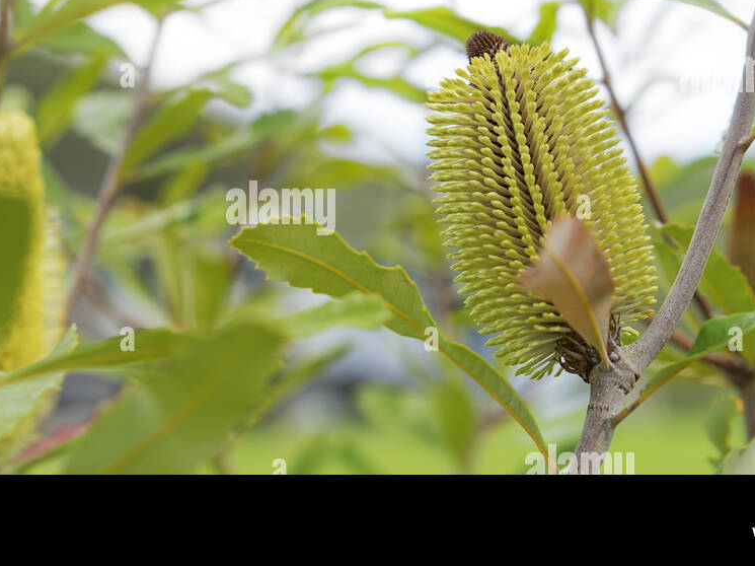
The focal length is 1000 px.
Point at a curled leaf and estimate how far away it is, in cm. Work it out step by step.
Pixel: (574, 280)
Edges: (552, 222), (605, 362)
Span in pixels = √((605 - 552)² + (362 - 222)²) = 150 px
True span ≈ 3.9 cm
Distance = focal length · true span / span in pixels = 1000 · 3.9 / 150 = 26.0 cm
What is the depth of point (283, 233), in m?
0.29
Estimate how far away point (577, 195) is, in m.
0.30
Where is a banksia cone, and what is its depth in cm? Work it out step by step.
Pixel: (519, 195)
Edges: (496, 37), (585, 379)
Span in pixels = √((585 - 496)² + (379 - 37)²) = 353 px
True span ≈ 10.6 cm
Distance = focal length · true span / span in pixels = 1000 · 10.6 / 353 = 30.0 cm
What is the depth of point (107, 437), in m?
0.26
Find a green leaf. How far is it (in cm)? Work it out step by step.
Pixel: (376, 281)
Edges: (254, 226), (544, 439)
Span in pixels = √((544 - 254)² + (439 - 226)²) = 360 px
True span ≈ 10.7 cm
Distance = focal length · true span / span in pixels = 1000 · 10.7 / 360 = 29.7 cm
